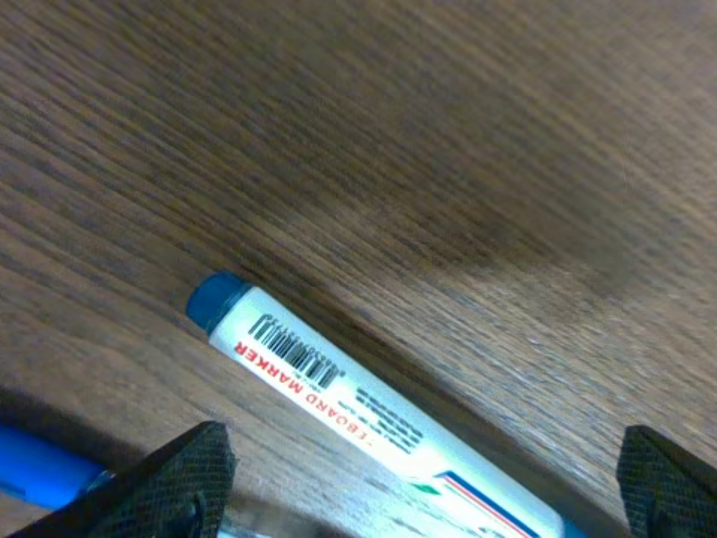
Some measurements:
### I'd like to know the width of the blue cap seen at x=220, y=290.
13 mm

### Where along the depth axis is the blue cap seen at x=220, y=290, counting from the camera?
105 mm

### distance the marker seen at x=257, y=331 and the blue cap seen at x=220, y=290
13 mm

